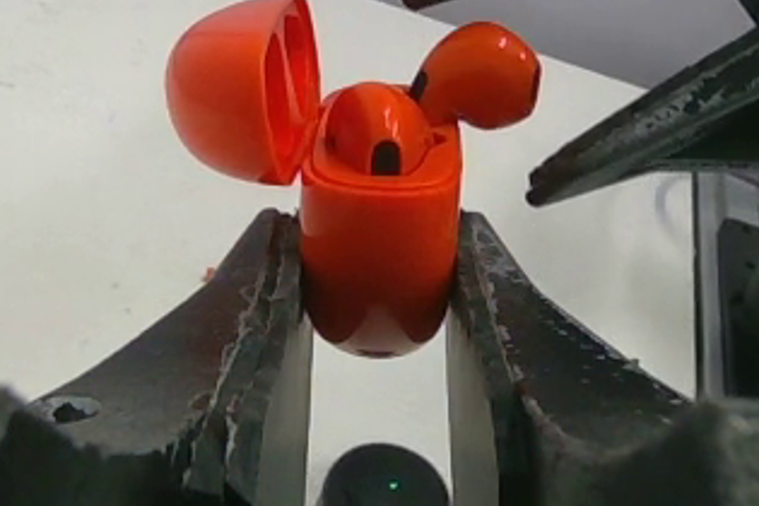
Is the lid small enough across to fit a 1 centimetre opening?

no

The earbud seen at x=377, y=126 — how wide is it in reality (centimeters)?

~1.3 centimetres

